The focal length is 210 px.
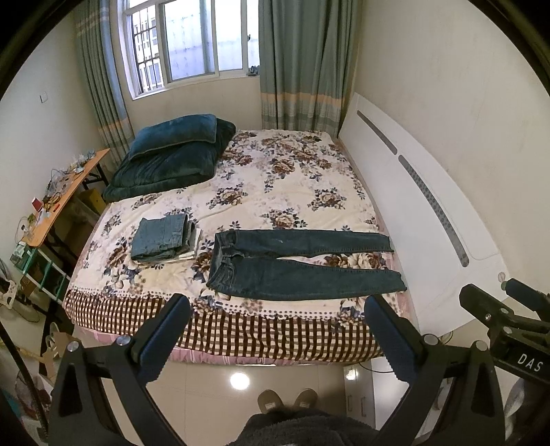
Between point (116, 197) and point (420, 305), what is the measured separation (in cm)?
195.4

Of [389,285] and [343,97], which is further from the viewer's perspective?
[343,97]

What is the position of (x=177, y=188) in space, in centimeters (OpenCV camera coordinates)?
(-62.9, -28.3, 124.6)

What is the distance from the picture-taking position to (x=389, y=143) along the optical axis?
1.045m

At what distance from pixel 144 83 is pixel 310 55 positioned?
179.1 centimetres

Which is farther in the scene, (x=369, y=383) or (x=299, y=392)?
(x=299, y=392)

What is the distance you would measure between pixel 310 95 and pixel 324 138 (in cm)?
43.3

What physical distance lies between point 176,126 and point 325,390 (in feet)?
6.490

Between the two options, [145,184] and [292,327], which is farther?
[145,184]

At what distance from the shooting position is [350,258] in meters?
0.920

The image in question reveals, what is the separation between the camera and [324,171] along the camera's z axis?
135.7 cm

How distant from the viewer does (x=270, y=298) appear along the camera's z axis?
31.45 inches

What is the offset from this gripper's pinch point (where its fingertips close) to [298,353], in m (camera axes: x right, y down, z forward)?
(0.081, 0.386, 0.517)

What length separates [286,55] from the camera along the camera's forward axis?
130.9cm

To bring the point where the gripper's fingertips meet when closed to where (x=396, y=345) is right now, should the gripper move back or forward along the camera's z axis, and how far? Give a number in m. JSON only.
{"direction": "back", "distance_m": 0.053}

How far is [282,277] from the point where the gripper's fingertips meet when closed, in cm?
74.6

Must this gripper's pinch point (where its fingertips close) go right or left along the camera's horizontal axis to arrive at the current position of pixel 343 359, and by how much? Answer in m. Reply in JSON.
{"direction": "right", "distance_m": 0.259}

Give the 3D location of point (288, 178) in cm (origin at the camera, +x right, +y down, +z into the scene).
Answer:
(8.7, -33.8, 129.4)

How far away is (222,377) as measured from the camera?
0.955 meters

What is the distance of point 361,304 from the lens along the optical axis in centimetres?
76.8

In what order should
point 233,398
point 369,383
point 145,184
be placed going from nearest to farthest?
point 369,383 → point 233,398 → point 145,184

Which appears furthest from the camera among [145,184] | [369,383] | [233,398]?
[145,184]

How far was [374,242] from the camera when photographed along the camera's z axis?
3.213 ft

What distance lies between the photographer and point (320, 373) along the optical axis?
38.84 inches

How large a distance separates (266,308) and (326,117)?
1.766m

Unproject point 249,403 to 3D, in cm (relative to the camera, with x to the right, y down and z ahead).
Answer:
(-13.9, 94.0, 86.7)

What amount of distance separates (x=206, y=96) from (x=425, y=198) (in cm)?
198.9
